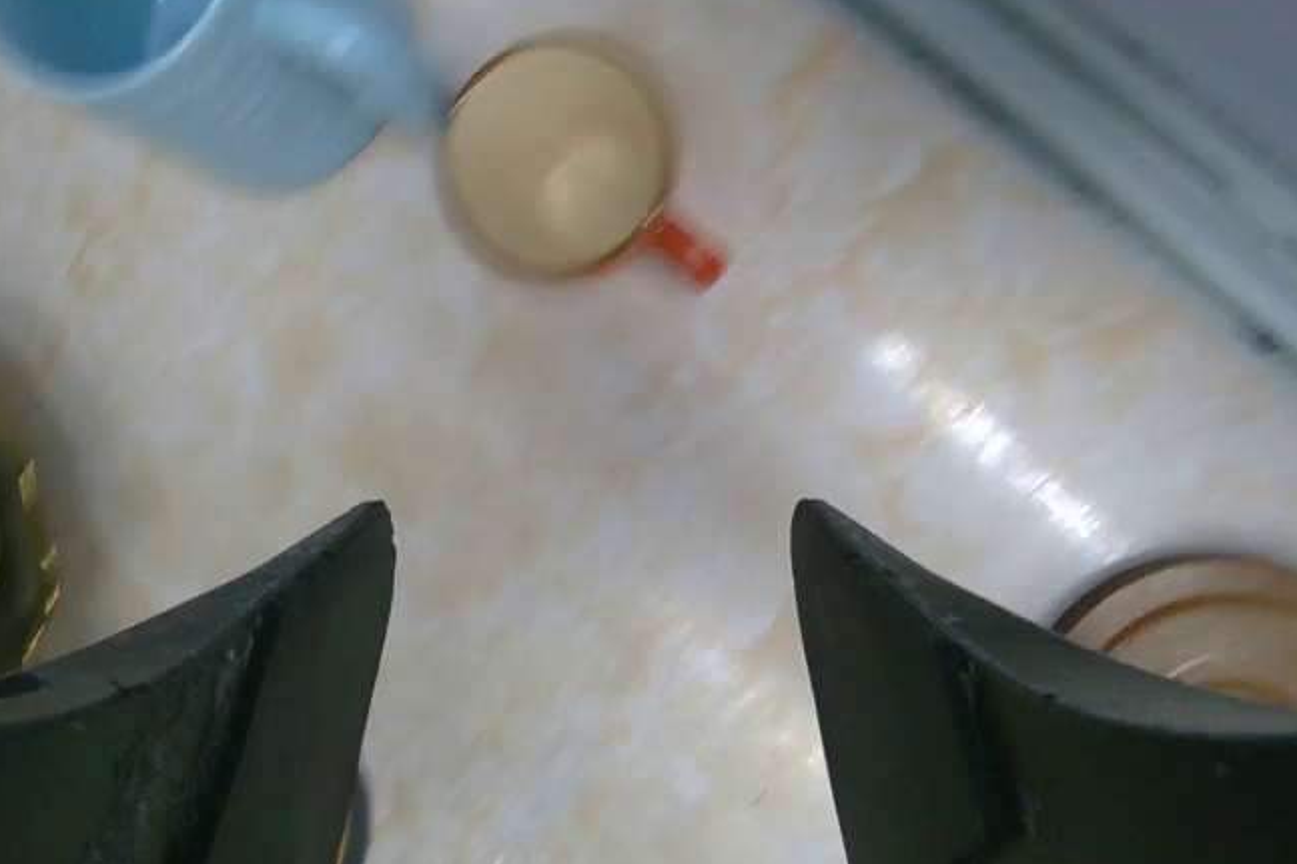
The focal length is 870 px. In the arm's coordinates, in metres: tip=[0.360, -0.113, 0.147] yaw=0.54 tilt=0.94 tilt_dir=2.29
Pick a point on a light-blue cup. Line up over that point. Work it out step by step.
Light-blue cup: pixel (211, 23)
Spot straight below the gripper: (693, 484)
Error right in the image ~ -0.111 m
Error up in the image ~ 0.118 m
Image right, in the arm's axes = (cos(yaw), sin(yaw)) = (cos(0.54), sin(0.54)) = (0.858, 0.514)
Image up, in the arm's axes = (-sin(yaw), cos(yaw)) = (-0.514, 0.858)
Move = error right * image right + error up * image up = -0.111 * (0.858, 0.514) + 0.118 * (-0.514, 0.858) = (-0.156, 0.044) m
Goal = tip + move = (0.360, -0.113) + (-0.156, 0.044) = (0.204, -0.069) m
Distance to move = sqrt((-0.156)**2 + 0.044**2) = 0.162 m
Already lined up (within 0.02 m)? 0.162 >= 0.02, so no
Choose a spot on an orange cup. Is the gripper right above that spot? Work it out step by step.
Orange cup: pixel (560, 147)
Spot straight below the gripper: (693, 484)
Error right in the image ~ -0.029 m
Error up in the image ~ 0.092 m
Image right, in the arm's axes = (cos(yaw), sin(yaw)) = (cos(0.54), sin(0.54)) = (0.858, 0.514)
Image up, in the arm's axes = (-sin(yaw), cos(yaw)) = (-0.514, 0.858)
Move = error right * image right + error up * image up = -0.029 * (0.858, 0.514) + 0.092 * (-0.514, 0.858) = (-0.072, 0.064) m
Goal = tip + move = (0.360, -0.113) + (-0.072, 0.064) = (0.288, -0.049) m
Distance to move = sqrt((-0.072)**2 + 0.064**2) = 0.096 m
Lined up (within 0.02 m)? 0.096 >= 0.02, so no
